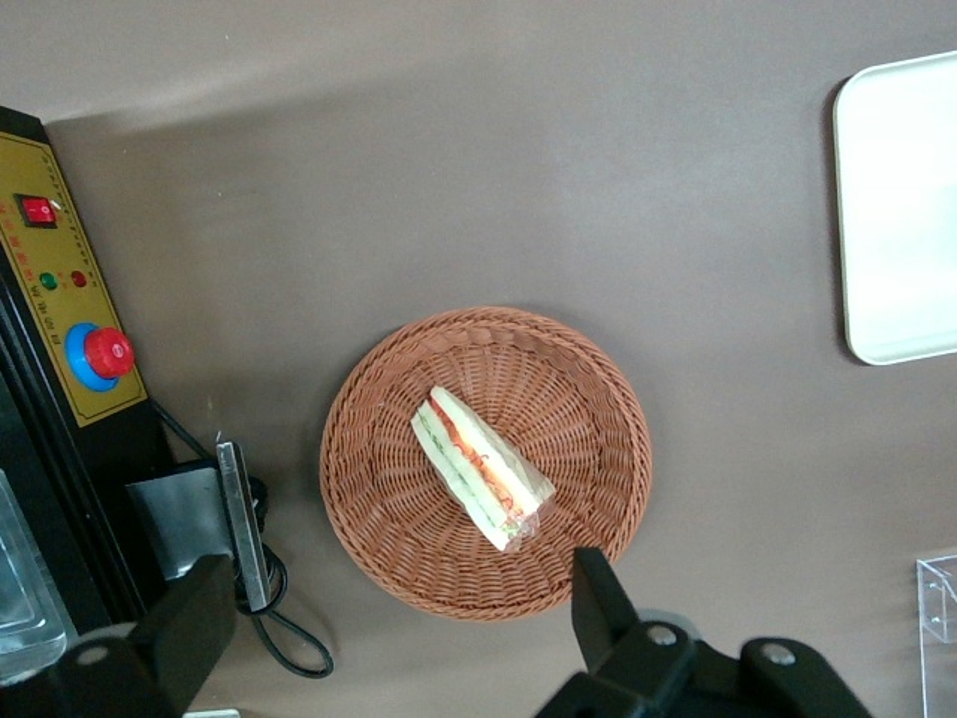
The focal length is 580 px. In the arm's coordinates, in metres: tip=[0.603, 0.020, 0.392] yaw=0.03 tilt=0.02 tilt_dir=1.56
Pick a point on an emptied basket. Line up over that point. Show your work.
Emptied basket: pixel (533, 377)
Where the gripper would land: (466, 364)
Error right in the image ~ 0.062 m
Error up in the image ~ -0.013 m
Image right, in the arm's axes = (cos(yaw), sin(yaw)) = (cos(0.03), sin(0.03)) = (1.000, 0.030)
Image up, in the arm's axes = (-sin(yaw), cos(yaw)) = (-0.030, 1.000)
Move = error right * image right + error up * image up = 0.062 * (1.000, 0.030) + (-0.013) * (-0.030, 1.000) = (0.062, -0.011) m
Target = tip + move = (0.603, 0.020) + (0.062, -0.011) = (0.665, 0.009) m
Length of the move = sqrt(0.062**2 + (-0.011)**2) = 0.063 m
Lined up before moving (within 0.02 m)? 0.063 >= 0.02, so no
